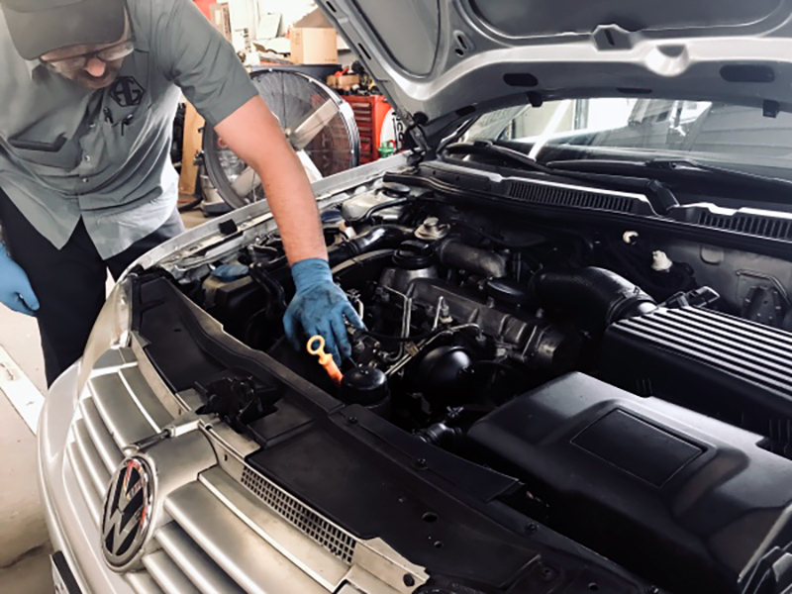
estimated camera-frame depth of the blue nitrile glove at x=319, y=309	143 centimeters
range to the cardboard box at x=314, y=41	484 centimeters
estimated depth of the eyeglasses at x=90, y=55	151 centimeters
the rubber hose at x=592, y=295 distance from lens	134 centimeters
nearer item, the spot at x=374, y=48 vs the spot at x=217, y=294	The spot at x=217, y=294
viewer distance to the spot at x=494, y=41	155 centimeters
